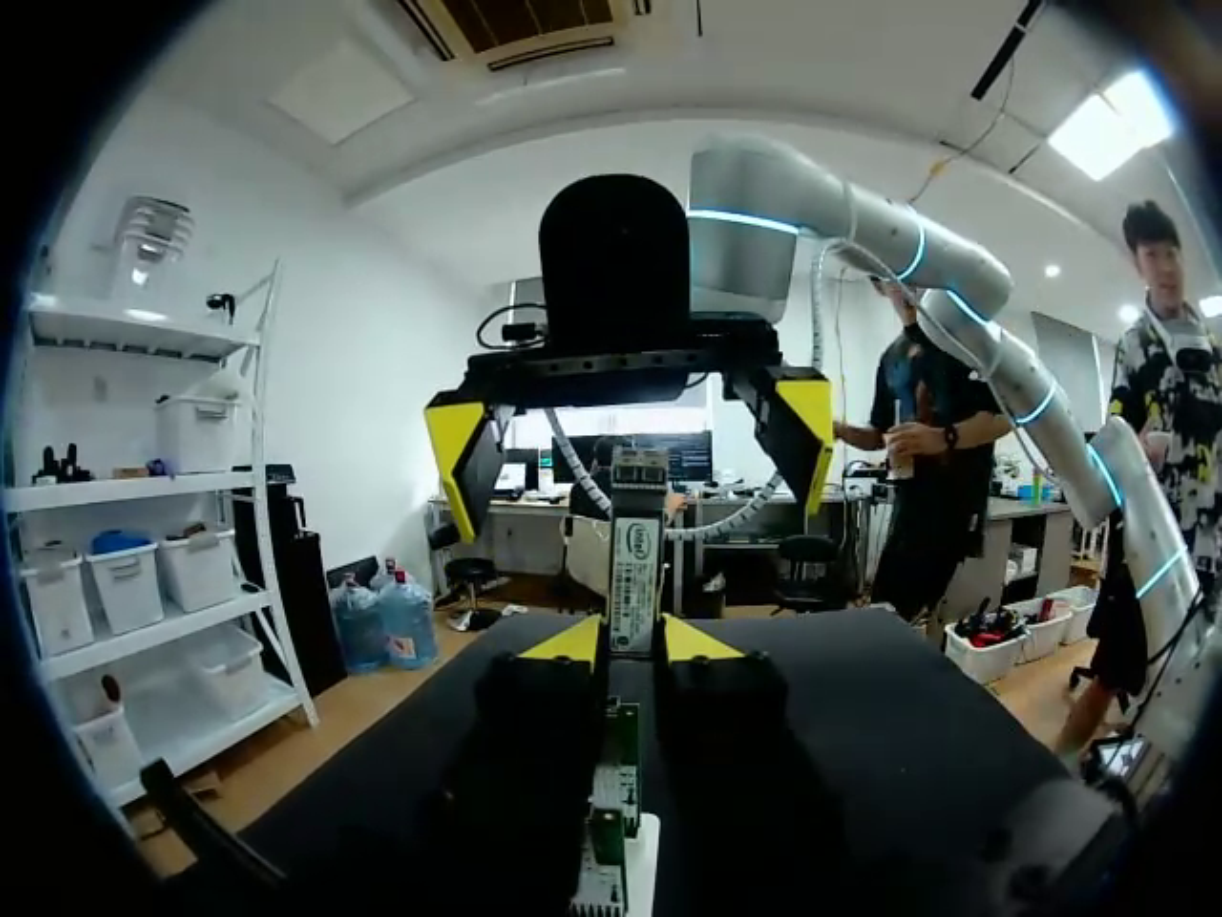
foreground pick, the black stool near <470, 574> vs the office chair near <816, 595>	the office chair
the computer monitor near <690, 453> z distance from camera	2.816 m
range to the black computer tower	1.225 m
